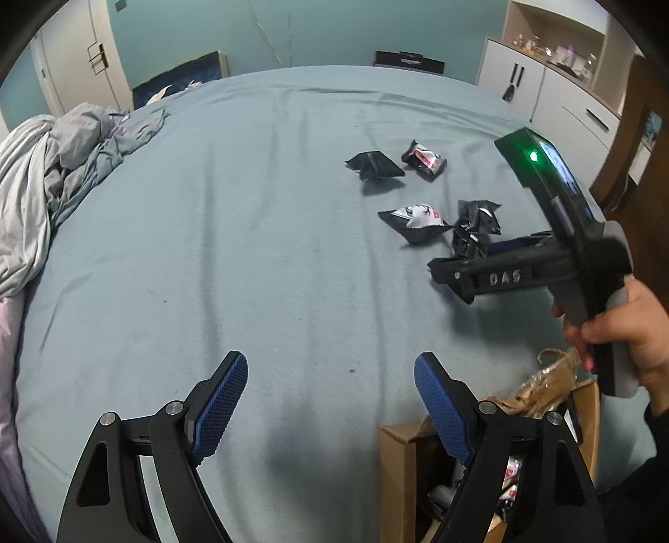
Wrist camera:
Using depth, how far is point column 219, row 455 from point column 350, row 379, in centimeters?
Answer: 12.6
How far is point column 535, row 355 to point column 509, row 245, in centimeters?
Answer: 11.6
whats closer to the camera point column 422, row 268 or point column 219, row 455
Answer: point column 219, row 455
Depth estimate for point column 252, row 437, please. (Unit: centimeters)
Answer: 16.9
